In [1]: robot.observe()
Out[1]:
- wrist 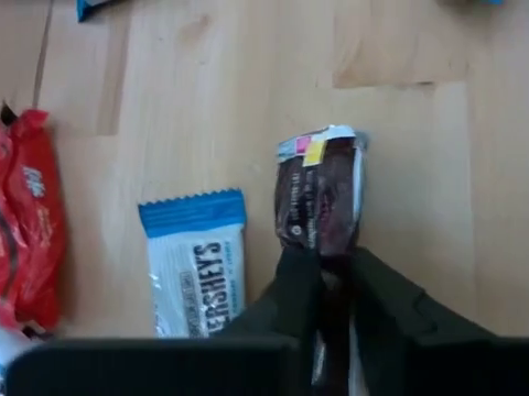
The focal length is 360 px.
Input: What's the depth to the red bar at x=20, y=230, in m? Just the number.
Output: 0.127
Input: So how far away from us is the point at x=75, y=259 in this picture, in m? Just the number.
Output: 0.133
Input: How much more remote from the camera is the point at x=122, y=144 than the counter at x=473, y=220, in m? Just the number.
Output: 0.041
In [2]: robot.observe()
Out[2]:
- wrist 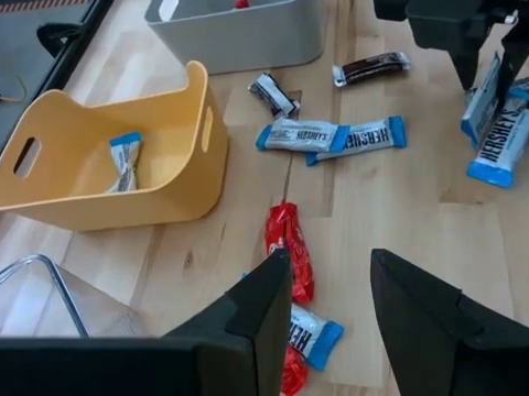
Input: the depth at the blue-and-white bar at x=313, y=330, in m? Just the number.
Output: 0.251
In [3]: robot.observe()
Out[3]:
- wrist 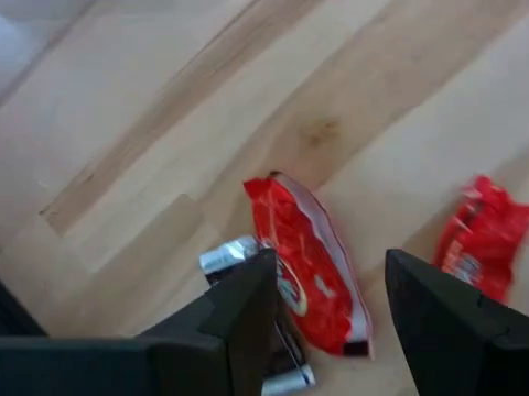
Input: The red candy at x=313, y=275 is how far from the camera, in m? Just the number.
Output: 0.148
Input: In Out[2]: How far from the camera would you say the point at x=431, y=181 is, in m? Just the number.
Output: 0.288
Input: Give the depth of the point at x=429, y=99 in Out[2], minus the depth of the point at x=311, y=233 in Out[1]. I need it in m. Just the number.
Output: 0.235
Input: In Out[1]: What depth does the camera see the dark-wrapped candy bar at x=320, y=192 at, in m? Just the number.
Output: 0.094
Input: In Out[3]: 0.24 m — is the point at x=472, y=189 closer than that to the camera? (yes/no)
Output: Yes
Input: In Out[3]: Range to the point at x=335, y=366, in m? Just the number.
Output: 0.173
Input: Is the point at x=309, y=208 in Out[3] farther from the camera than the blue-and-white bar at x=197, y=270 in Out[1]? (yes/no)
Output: Yes
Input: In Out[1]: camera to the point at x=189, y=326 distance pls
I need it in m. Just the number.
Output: 0.099
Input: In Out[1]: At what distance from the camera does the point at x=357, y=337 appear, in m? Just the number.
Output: 0.090
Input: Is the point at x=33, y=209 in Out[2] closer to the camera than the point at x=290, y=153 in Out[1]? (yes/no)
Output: No
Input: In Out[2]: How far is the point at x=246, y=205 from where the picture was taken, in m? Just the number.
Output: 0.337
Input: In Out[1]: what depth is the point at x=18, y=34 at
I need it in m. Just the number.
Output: 0.157
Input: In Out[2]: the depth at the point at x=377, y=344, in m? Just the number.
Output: 0.243
